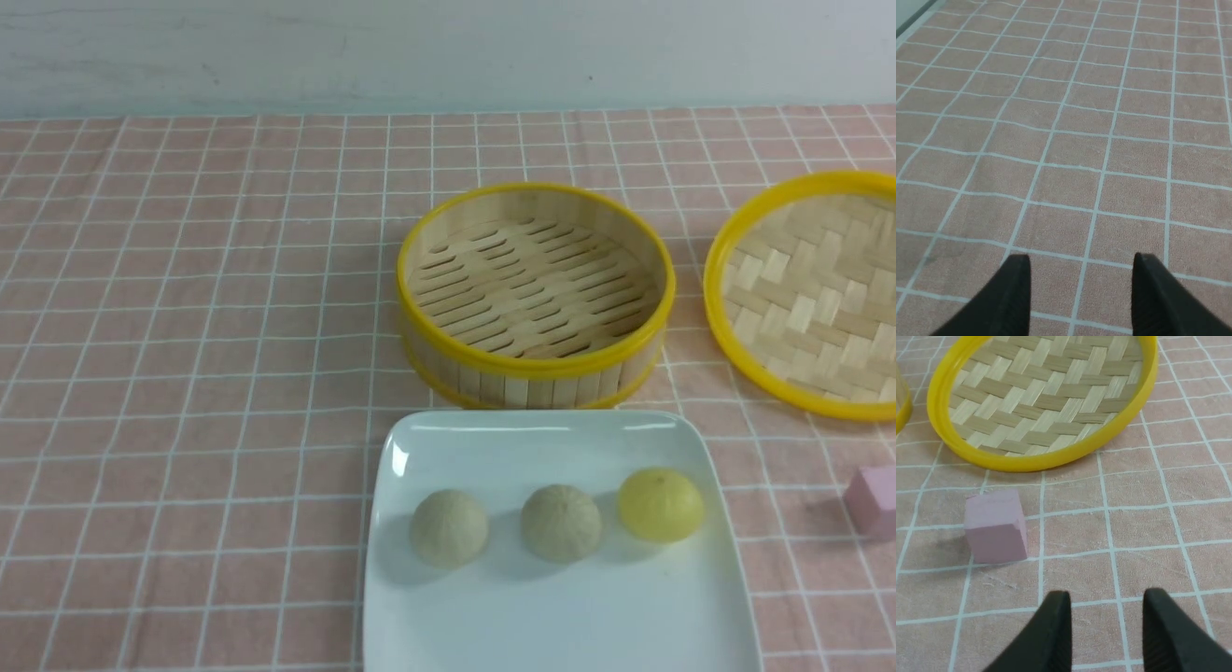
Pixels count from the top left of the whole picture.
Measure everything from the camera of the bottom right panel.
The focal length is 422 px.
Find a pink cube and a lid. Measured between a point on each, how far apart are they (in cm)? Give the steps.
Pink cube: pixel (995, 527), depth ≈ 26.4 cm
Lid: pixel (1044, 397), depth ≈ 41.4 cm
Gap across the image ≈ 12.3 cm
Depth gap = 41.4 − 26.4 = 15.0 cm
Distance = √(gap across the image² + depth gap²) = √(12.3² + 15.0²) = 19.4 cm
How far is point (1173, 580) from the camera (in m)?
0.27
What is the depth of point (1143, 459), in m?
0.36
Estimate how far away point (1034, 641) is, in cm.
8.7
